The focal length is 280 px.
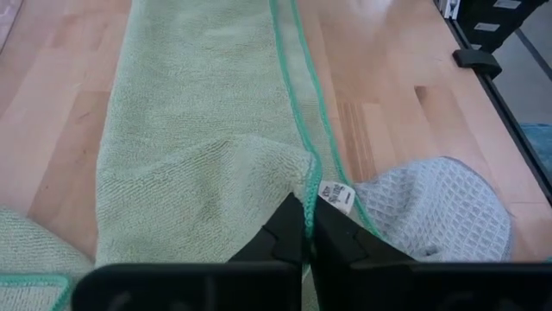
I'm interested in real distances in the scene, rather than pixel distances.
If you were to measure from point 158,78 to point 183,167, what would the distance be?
0.352 feet

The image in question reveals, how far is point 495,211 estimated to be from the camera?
211 millimetres

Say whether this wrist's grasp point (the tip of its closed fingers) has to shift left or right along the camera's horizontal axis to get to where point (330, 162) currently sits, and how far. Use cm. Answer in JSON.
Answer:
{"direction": "right", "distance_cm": 3.5}

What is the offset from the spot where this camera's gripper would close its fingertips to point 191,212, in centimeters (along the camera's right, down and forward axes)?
(-6.7, 1.7, 7.3)

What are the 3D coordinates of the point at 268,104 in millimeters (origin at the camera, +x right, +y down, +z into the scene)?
(-9, -50, 257)

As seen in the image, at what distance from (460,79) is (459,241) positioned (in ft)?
0.720

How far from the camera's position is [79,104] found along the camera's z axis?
9.31 inches

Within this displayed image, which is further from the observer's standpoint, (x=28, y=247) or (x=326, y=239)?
(x=28, y=247)

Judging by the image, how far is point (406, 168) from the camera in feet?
0.712

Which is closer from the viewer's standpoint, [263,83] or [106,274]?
[106,274]

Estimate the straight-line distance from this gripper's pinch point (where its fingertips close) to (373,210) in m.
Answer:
0.107

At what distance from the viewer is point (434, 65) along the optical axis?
332 mm

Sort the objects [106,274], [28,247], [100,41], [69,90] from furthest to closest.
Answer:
[100,41] > [69,90] > [28,247] > [106,274]

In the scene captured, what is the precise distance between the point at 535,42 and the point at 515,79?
1.679ft

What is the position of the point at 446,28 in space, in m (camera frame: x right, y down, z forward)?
(0.230, -0.176, 0.378)

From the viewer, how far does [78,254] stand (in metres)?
0.175

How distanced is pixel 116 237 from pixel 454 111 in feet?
1.077

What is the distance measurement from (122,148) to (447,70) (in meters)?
0.354

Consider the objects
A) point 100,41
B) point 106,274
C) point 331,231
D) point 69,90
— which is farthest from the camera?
point 100,41

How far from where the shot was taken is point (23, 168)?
0.663 ft

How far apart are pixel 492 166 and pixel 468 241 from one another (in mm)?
111

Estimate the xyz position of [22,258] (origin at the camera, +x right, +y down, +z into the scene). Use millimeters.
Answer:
(-153, 60, 166)

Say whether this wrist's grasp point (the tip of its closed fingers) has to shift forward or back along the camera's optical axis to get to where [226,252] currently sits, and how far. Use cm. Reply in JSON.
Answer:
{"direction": "forward", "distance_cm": 6.4}

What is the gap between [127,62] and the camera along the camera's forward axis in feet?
0.811

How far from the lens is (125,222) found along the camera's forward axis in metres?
0.174

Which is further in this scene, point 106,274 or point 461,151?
point 461,151

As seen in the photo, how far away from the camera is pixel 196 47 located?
0.921 feet
